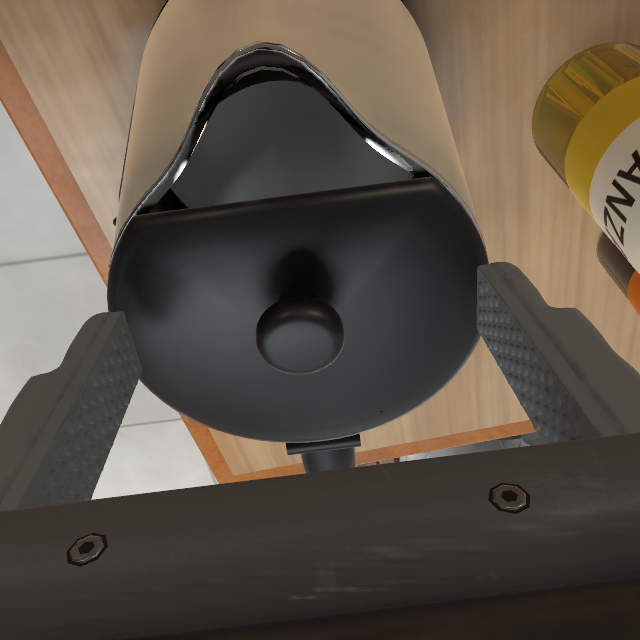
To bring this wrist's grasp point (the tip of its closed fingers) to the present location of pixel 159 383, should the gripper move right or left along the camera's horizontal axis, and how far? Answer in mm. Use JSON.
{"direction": "left", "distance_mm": 48}

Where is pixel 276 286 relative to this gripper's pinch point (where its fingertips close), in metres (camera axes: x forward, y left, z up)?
(0.002, 0.008, 0.009)

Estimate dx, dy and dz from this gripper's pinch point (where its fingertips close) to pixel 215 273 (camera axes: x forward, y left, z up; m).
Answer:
(-0.001, 0.025, 0.013)

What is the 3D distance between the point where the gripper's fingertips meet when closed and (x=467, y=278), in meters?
0.050

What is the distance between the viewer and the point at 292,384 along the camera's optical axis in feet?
0.626

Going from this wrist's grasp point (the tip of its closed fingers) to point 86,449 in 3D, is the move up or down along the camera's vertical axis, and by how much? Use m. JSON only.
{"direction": "down", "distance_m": 0.028}

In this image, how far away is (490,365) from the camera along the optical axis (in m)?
0.489

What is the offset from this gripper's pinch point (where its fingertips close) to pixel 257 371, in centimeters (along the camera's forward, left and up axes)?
(2.2, 1.5, -1.7)

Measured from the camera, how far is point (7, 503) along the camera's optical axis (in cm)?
9.8

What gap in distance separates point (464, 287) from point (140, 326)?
0.097m

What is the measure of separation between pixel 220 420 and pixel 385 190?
0.100 m

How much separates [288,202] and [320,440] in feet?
0.326

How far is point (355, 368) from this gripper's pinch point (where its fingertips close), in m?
0.033

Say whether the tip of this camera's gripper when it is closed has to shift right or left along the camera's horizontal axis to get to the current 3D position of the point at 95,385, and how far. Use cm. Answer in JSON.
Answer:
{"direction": "left", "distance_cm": 4.7}

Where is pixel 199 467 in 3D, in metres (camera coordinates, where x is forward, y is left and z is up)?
(1.926, 0.395, -0.483)

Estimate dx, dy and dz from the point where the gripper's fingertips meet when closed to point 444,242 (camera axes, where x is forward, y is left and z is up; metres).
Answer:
(0.000, -0.039, 0.021)

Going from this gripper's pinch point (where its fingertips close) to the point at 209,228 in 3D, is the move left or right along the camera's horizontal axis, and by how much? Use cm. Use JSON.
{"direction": "left", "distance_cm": 2.5}

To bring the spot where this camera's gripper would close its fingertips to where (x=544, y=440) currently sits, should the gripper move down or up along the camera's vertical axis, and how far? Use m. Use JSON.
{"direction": "down", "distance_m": 0.025}

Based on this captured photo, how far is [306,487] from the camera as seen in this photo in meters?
0.075

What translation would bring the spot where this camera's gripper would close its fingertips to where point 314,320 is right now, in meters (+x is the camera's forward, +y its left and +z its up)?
(-0.014, -0.003, 0.000)
